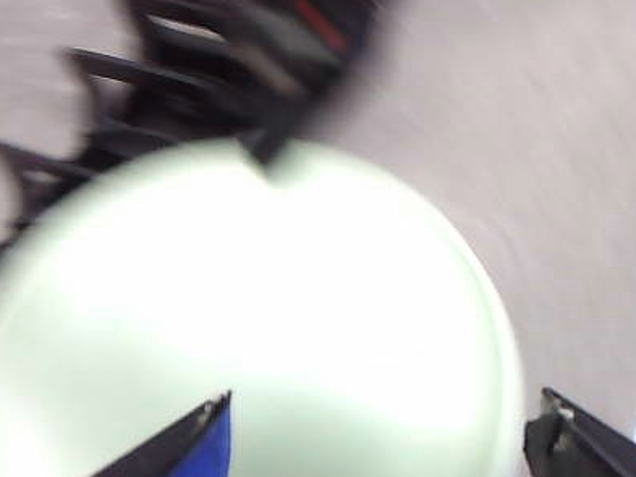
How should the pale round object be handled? Grip it gently but firmly by its edge so it doesn't slip or hit the dark rack.
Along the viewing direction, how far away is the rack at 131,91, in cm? 48.2
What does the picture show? A close, blurry view of a pale, rounded plate-like object in front of a dark slotted rack on a greyish surface, with gripper tips at the bottom edge.
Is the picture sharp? No, it's blurry and overexposed.
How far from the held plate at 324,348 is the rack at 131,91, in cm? 26.4
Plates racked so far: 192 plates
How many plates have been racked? 192 plates
